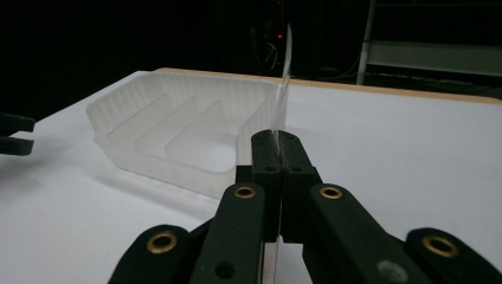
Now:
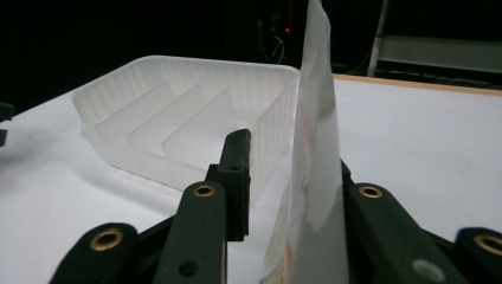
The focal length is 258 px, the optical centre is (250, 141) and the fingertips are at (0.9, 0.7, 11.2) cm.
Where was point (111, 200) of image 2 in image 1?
[121, 197]
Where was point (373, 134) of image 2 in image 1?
[345, 136]
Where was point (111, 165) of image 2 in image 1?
[120, 167]
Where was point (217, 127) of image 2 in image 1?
[210, 132]
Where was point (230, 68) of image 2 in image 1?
[221, 81]
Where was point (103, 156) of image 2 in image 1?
[113, 160]
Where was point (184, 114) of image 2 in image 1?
[182, 122]
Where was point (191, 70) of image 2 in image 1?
[187, 84]
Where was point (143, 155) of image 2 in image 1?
[149, 158]
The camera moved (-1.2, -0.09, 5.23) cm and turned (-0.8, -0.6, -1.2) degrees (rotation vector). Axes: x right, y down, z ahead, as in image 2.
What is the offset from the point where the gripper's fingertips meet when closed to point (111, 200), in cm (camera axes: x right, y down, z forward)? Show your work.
Same point in image 1: (121, 197)
Lens distortion: small, but the shift is too small to rely on once the turn is undone
Depth ≈ 27.7 cm
Right of the camera = (x − centre x) × depth ÷ focal length = (111 − 250) × 27.7 ÷ 258 = -14.9 cm
Down from the camera = (y − centre y) × depth ÷ focal length = (200 − 141) × 27.7 ÷ 258 = 6.3 cm
Offset = (right, down, depth) − fingertips = (-14.9, 6.3, 27.7) − (0.9, 0.7, 11.2) = (-15.8, 5.6, 16.5) cm
Would closing now pinch that exact spot? no
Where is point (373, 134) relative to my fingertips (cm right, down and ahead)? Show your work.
Same point in image 1: (345, 136)
Lens distortion: small
Without the rotation = (345, 136) rotated by (0.8, 0.6, 1.2) degrees = (348, 134)
Shift in x = 348 − 373 = -25 px
Pixels from centre = 348 − 250 = 98 px
Depth = (focal length × move right − pixels from centre × move ahead) ÷ shift = (258 × (-1.2) − 98 × 5.23) ÷ (-25) = (-309.6 − 512.54) ÷ (-25) = -822.14 ÷ (-25) = 32.9 cm
Right of the camera ≈ 15.8 cm
Down from the camera ≈ -1.0 cm
Offset = (right, down, depth) − fingertips = (15.8, -1.0, 32.9) − (0.9, 0.7, 11.2) = (14.9, -1.7, 21.7) cm
Would closing now pinch that exact spot? no
